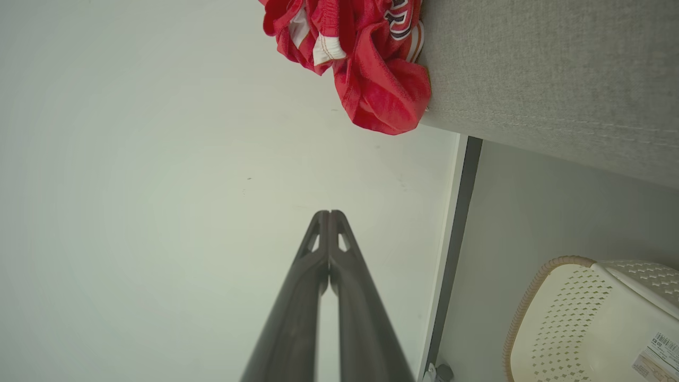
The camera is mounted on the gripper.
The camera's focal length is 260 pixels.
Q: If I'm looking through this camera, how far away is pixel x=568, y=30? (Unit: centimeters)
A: 11.7 centimeters.
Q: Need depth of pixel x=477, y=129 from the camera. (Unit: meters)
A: 0.245 meters.
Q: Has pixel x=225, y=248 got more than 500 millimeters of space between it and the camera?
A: Yep.
